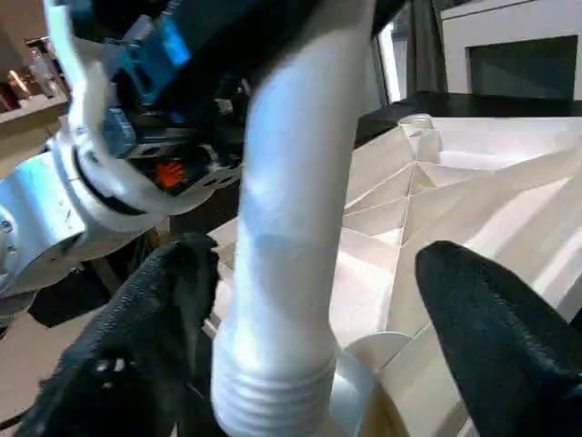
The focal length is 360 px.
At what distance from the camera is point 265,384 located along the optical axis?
0.093 meters

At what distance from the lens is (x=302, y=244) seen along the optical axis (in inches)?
3.63

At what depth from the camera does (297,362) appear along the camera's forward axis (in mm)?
94

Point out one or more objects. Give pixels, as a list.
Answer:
- leg (291, 182)

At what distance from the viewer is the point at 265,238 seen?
0.304ft

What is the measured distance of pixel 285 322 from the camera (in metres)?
0.094

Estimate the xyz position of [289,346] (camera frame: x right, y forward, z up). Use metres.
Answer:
(0.000, 0.094, -0.033)

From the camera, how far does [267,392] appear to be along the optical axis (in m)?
0.093

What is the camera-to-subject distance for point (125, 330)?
0.223ft

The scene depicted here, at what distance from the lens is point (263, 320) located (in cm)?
9.5
